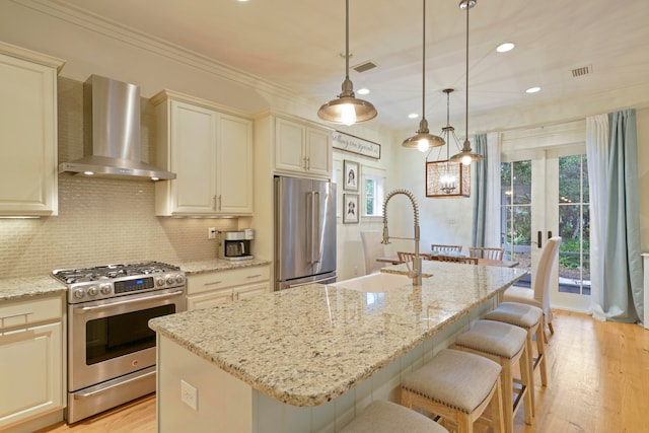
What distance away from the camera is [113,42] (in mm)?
2764

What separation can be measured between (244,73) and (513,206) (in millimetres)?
4233

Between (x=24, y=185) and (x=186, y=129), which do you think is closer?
(x=24, y=185)

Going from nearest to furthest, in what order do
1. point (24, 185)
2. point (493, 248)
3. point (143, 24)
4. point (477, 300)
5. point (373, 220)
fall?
point (477, 300), point (24, 185), point (143, 24), point (493, 248), point (373, 220)

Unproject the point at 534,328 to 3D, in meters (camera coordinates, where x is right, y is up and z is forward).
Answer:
(1.44, -0.77, 2.27)

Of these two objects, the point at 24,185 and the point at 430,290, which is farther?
the point at 24,185

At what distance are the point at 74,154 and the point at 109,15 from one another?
3.71 ft

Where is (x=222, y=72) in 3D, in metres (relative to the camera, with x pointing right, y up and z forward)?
(-1.08, 1.53, 3.52)

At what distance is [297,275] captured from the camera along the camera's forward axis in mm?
3463

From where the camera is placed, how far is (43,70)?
220 centimetres

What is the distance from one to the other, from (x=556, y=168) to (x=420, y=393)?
15.3ft

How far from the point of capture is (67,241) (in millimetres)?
2572

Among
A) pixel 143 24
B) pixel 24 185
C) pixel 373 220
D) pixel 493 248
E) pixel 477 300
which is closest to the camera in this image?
pixel 477 300

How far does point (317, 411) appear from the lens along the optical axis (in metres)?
1.17

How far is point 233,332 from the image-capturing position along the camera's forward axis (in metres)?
1.17

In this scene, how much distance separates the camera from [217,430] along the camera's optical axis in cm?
106

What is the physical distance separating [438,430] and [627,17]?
3467 millimetres

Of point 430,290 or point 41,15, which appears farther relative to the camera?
point 41,15

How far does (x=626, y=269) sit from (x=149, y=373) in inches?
208

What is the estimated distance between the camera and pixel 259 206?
3467 millimetres

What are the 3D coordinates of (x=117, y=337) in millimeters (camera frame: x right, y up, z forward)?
(-1476, -859, 2357)

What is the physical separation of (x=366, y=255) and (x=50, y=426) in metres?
3.69

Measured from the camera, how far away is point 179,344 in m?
1.12
